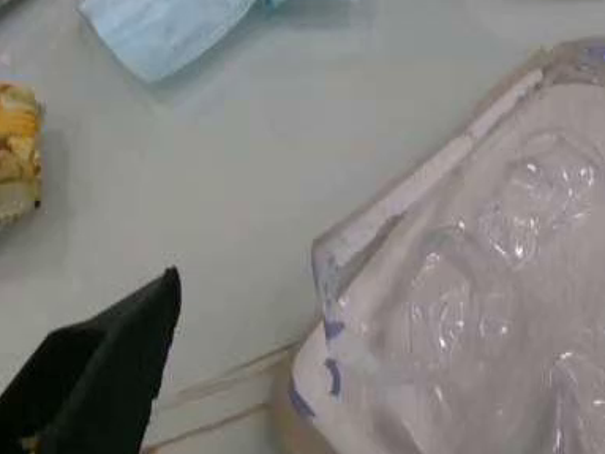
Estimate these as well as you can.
> How much farther from the viewer is the spot at (x=518, y=317) than the spot at (x=76, y=424)? A rough figure will do.
~70mm.
> How much farther from the viewer is the spot at (x=384, y=146) than the spot at (x=332, y=405)? A rough figure will do.
~59mm.
> how far away is the spot at (x=87, y=366) from the camera in this shot
A rough figure will do.
~84mm.
> The spot at (x=70, y=345) — depth? A rough figure will do.
~90mm.
